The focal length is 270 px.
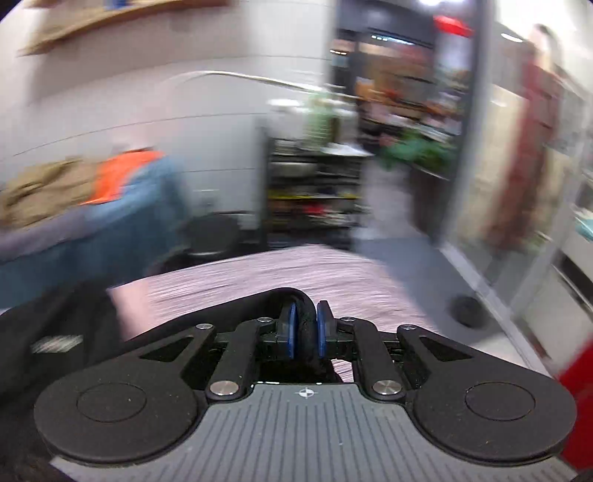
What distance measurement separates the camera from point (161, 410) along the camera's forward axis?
44mm

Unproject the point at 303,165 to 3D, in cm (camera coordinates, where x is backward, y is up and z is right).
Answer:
(-90.2, 24.2, -0.4)

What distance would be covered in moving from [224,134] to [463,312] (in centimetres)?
165.5

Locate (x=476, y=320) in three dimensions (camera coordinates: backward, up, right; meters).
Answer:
(-1.372, -0.477, 1.011)

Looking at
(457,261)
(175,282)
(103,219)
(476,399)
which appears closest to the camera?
(476,399)

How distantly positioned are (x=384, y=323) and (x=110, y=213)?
85.8cm

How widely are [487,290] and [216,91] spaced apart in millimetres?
1963

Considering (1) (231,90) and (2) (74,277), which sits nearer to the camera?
(2) (74,277)

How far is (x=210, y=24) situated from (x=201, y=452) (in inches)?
56.75

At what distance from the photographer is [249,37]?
3.384 feet

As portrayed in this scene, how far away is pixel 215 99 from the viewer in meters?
1.18

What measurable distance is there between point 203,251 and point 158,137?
2.257 feet

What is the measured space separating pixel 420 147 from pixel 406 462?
2.47 meters

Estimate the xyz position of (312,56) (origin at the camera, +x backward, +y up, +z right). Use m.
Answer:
(-1.129, 0.872, 0.037)

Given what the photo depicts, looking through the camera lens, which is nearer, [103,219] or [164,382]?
[164,382]

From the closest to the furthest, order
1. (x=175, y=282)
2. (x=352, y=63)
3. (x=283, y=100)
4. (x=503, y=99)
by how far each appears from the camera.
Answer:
1. (x=175, y=282)
2. (x=283, y=100)
3. (x=503, y=99)
4. (x=352, y=63)

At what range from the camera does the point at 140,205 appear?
2.744ft

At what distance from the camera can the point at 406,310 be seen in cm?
43.6

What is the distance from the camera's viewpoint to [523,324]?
118.3cm

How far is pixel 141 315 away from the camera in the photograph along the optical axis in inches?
17.53

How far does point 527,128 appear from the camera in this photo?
124.2cm

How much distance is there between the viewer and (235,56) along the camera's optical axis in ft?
3.53

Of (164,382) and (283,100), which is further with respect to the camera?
(283,100)
